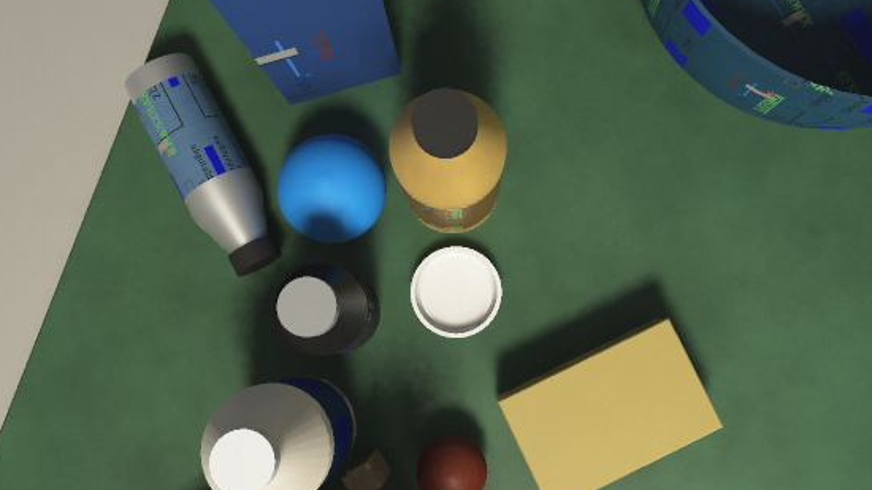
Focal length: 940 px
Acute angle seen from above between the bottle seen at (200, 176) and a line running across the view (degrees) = 61°
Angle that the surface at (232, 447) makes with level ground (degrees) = 0°
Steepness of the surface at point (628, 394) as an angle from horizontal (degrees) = 0°
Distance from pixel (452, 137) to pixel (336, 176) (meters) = 0.143 meters
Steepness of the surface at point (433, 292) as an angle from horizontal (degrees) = 0°
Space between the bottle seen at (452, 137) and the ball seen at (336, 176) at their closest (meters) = 0.010 meters
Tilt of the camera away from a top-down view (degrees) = 6°
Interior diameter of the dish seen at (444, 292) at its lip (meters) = 0.052 meters
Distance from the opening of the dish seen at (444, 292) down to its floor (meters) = 0.009 meters
